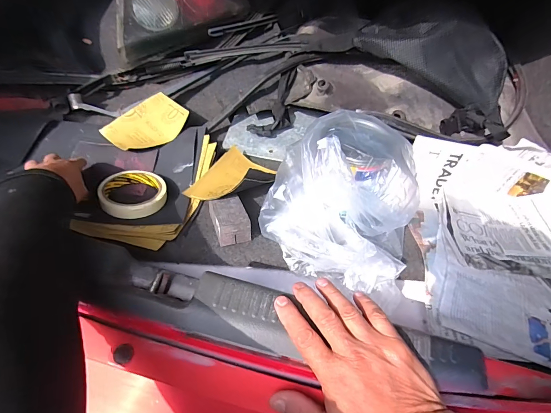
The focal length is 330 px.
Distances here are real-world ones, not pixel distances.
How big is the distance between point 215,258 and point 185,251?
0.042 meters

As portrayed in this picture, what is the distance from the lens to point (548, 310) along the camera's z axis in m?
0.430

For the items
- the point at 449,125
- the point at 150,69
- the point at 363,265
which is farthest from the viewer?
the point at 150,69

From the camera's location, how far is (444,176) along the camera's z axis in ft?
1.825

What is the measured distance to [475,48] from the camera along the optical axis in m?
0.573

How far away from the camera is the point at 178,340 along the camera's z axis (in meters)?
0.329

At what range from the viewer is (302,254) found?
41.2 cm

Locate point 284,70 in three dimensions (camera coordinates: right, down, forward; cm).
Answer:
(1.7, -25.5, 62.6)

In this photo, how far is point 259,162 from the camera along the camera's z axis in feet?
2.002

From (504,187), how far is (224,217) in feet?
1.564

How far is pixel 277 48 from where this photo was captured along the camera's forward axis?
66.4 cm

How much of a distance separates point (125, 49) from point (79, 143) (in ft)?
0.639

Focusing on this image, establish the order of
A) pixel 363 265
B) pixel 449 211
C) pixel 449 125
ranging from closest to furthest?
pixel 363 265, pixel 449 211, pixel 449 125

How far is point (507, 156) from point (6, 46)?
37.55 inches

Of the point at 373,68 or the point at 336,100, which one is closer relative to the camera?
the point at 336,100

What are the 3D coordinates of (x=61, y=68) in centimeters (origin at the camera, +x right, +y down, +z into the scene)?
(-46.0, -29.8, 72.0)

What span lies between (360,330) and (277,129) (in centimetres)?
41.4

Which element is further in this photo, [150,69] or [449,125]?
[150,69]

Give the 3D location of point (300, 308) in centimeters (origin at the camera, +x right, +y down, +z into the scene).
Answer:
(2.5, 9.9, 32.5)

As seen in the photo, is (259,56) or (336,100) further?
(259,56)

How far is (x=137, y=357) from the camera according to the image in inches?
12.60

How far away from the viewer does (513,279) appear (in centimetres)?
45.3

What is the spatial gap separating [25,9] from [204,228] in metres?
0.603
